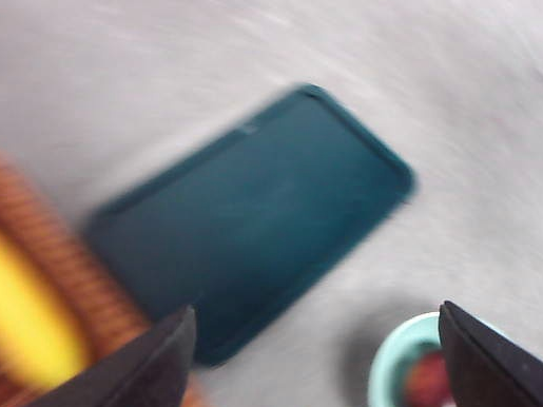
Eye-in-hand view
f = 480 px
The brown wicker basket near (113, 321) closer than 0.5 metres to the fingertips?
yep
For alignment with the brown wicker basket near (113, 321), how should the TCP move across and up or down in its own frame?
left by 0.130 metres, then down by 0.104 metres
